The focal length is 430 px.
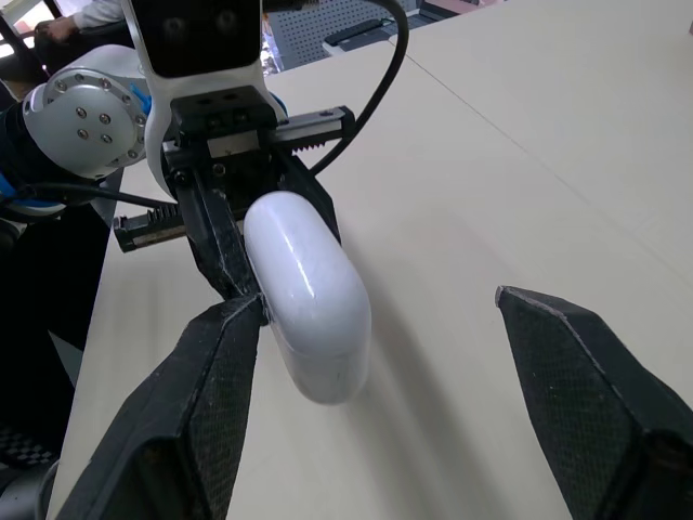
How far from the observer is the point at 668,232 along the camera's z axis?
11.24 inches

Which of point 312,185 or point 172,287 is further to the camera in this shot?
point 172,287

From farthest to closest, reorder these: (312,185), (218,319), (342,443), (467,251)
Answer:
(467,251)
(342,443)
(312,185)
(218,319)

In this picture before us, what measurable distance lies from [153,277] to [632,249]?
36.1cm

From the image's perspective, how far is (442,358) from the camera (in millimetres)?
251

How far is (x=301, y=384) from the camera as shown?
0.101 meters

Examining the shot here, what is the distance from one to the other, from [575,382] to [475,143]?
36.9 centimetres

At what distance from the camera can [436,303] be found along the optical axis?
0.913ft

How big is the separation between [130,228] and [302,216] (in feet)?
0.337

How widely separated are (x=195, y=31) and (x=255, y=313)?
0.117m

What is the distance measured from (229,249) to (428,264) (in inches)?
7.99

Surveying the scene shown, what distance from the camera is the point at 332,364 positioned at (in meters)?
0.092

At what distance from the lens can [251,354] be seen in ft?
0.286

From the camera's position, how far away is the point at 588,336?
0.071 meters

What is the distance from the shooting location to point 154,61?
0.154 meters

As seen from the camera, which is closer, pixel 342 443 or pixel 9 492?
pixel 342 443

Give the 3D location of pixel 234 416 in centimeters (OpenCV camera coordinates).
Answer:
(-2.1, 2.8, 7.7)

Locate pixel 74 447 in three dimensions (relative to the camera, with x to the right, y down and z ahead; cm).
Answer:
(-16.9, 11.5, 25.7)

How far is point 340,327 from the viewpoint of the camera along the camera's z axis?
0.088 meters

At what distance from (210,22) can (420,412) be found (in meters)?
0.207

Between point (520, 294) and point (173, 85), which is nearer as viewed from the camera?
point (520, 294)

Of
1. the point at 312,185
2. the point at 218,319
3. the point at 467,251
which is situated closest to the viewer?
the point at 218,319

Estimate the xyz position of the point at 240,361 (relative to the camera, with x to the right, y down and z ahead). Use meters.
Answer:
(-0.021, 0.019, 0.081)
